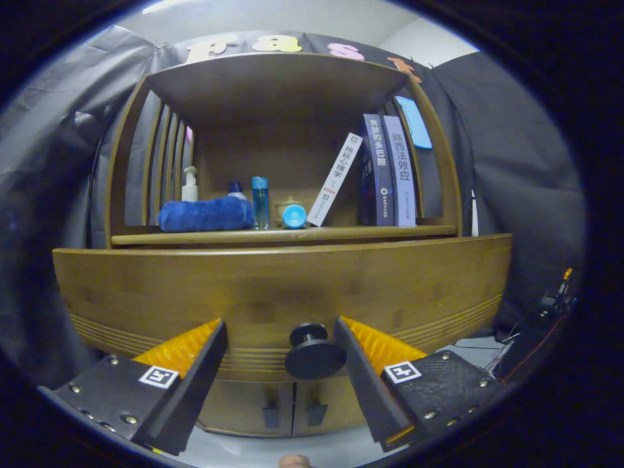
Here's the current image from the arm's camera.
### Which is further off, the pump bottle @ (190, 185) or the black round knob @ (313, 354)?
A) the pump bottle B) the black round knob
A

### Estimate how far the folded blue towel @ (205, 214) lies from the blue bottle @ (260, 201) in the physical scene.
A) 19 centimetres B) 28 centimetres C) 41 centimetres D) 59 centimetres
A

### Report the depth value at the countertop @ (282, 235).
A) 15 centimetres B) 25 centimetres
B

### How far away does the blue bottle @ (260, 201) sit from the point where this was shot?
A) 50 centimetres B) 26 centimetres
A

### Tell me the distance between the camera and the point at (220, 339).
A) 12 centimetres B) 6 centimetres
A

